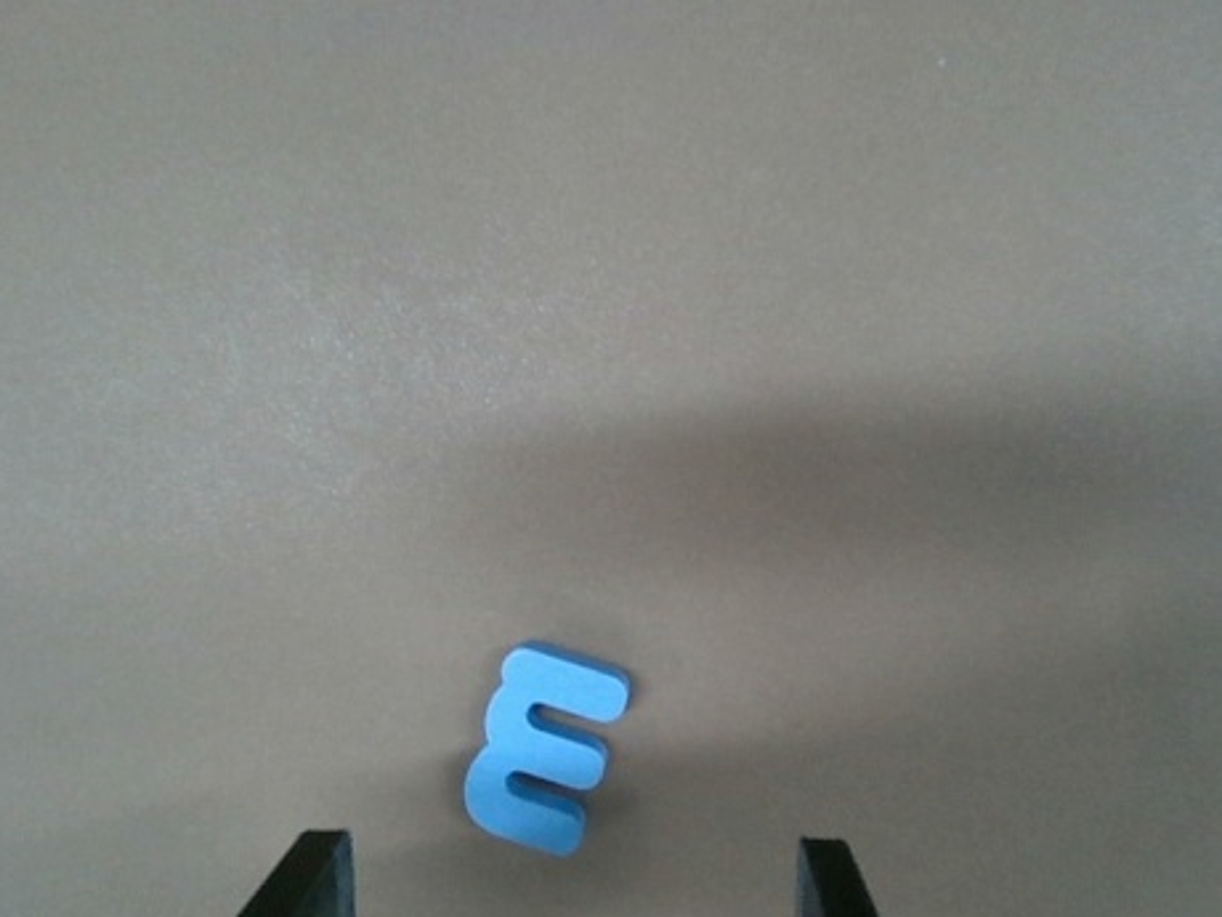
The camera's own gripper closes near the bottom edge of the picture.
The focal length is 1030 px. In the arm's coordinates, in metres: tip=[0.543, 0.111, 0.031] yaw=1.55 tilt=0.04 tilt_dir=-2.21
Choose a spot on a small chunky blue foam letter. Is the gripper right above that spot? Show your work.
Small chunky blue foam letter: at (543, 679)
Spot straight below the gripper: (591, 831)
Offset right in the picture ≈ -0.009 m
Offset up in the picture ≈ 0.030 m
Picture right, in the arm's axes = (cos(yaw), sin(yaw)) = (cos(1.55), sin(1.55)) = (0.021, 1.000)
Picture up, in the arm's axes = (-sin(yaw), cos(yaw)) = (-1.000, 0.021)
Move = offset right * picture right + offset up * picture up = -0.009 * (0.021, 1.000) + 0.030 * (-1.000, 0.021) = (-0.030, -0.008) m
Goal = tip + move = (0.543, 0.111) + (-0.030, -0.008) = (0.513, 0.103) m
Distance to move = sqrt((-0.030)^2 + (-0.008)^2) = 0.031 m
Lined up (within 0.02 m)? 0.031 >= 0.02, so no
